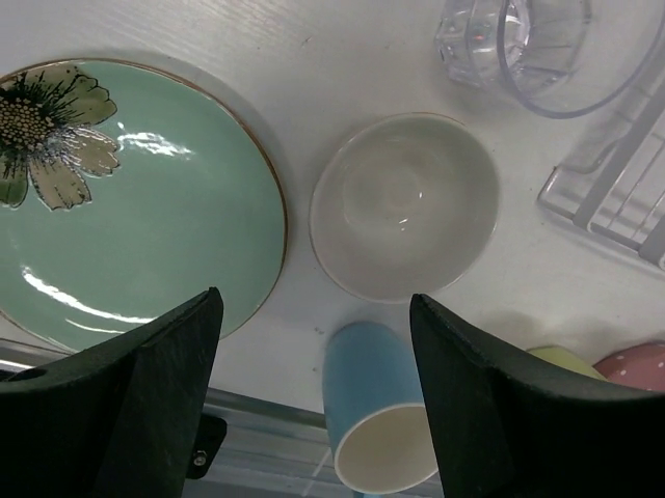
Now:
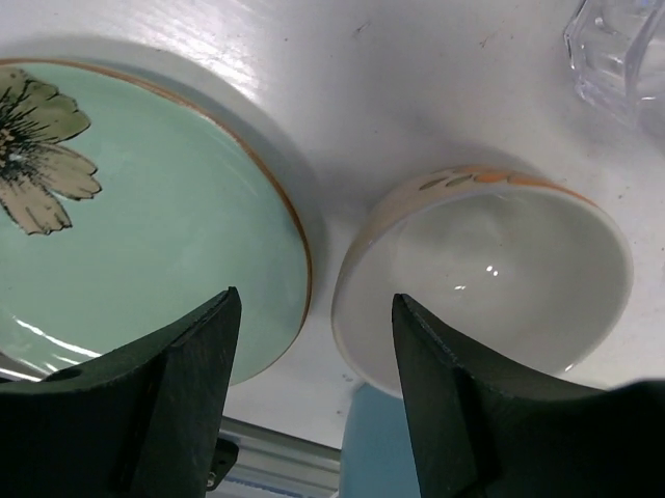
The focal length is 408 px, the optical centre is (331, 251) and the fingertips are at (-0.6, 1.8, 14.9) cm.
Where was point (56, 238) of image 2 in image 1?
[77, 211]
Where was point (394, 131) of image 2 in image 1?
[335, 108]
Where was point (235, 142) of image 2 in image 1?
[231, 117]
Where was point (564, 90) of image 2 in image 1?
[442, 77]
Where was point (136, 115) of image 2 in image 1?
[155, 100]
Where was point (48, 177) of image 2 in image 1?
[76, 157]
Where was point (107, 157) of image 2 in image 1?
[128, 136]
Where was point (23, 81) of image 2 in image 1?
[74, 75]
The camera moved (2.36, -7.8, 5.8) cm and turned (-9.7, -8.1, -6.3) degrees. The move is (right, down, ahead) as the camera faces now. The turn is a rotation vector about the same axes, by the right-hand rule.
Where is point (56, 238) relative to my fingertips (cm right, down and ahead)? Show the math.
Same point in image 1: (77, 211)
Lens distortion: small
Without the rotation = (77, 211) rotated by (9.7, 8.1, 6.3) degrees = (153, 121)
Shift in y = 121 − 238 = -117 px
Pixels from centre = 121 − 251 = -130 px
Depth = (focal length × move down − pixels from centre × move ahead) ÷ shift = (408 × (-7.8) − (-130) × 5.8) ÷ (-117) = (-3182.4 − (-754)) ÷ (-117) = -2428.4 ÷ (-117) = 20.8 cm
Right of the camera ≈ -14.2 cm
Down from the camera ≈ -0.7 cm
From the fingertips = (right, down, depth) − fingertips = (-14.2, -0.7, 20.8) − (-0.6, 1.8, 14.9) = (-13.6, -2.5, 5.9) cm
Between the fingers? no
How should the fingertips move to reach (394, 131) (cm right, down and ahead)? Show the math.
Same point in image 1: (335, 108)
Lens distortion: small
Without the rotation = (335, 108) rotated by (9.7, 8.1, 6.3) degrees = (417, 27)
Shift in y = 27 − 131 = -104 px
Pixels from centre = 27 − 251 = -224 px
Depth = (focal length × move down − pixels from centre × move ahead) ÷ shift = (408 × (-7.8) − (-224) × 5.8) ÷ (-104) = (-3182.4 − (-1299.2)) ÷ (-104) = -1883.2 ÷ (-104) = 18.1 cm
Right of the camera = (x − centre x) × depth ÷ focal length = (394 − 331) × 18.1 ÷ 408 = 2.8 cm
Down from the camera = (y − centre y) × depth ÷ focal length = (131 − 251) × 18.1 ÷ 408 = -5.3 cm
From the fingertips = (right, down, depth) − fingertips = (2.8, -5.3, 18.1) − (-0.6, 1.8, 14.9) = (3.4, -7.1, 3.2) cm
Between the fingers? no
